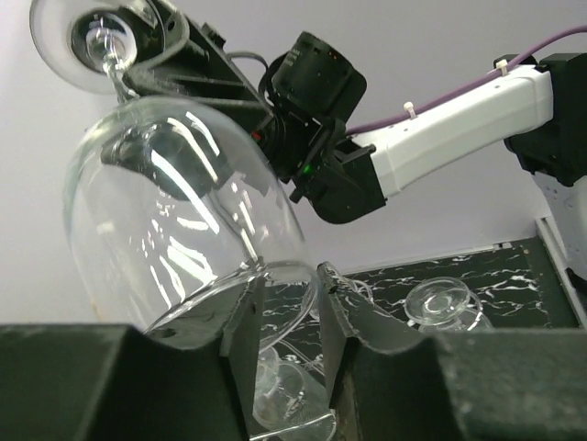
Say which is nearer to the lens: pixel (1, 187) or pixel (420, 231).
=> pixel (1, 187)
Estimate the distance from the camera to pixel (374, 213). Give it in cm. Just the number.
=> 90.4
I need to know which of pixel (232, 330) and pixel (551, 230) is farther from the camera.
=> pixel (551, 230)
At what distance from the camera does pixel (411, 108) appear? Give it in cm. Just the number.
=> 33.0
So how far is pixel (420, 231) from pixel (411, 108)? Give it in cm. Just the number.
=> 61.6
Checking: how far is pixel (238, 25) from my camera right now? Give it in cm. Just the number.
=> 72.3
How far off is pixel (374, 213) from pixel (238, 25)? Give it in cm. Just the number.
=> 52.6
Pixel (232, 330) from pixel (551, 230), distance? Give it in cm. Just the number.
=> 87.3
